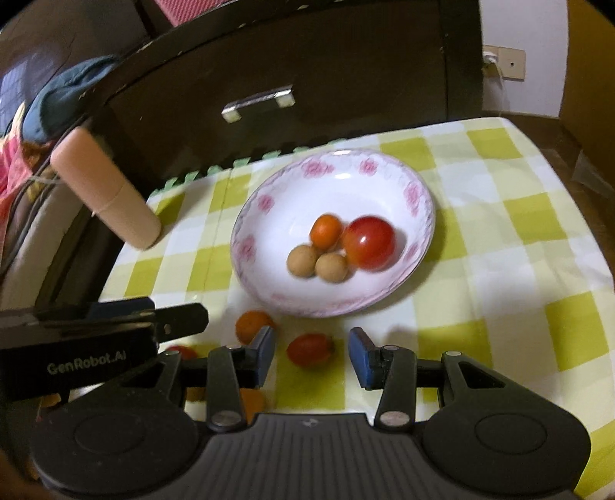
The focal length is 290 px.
* **required jaw opening for the small red tomato @ (310, 349):** 3.7cm
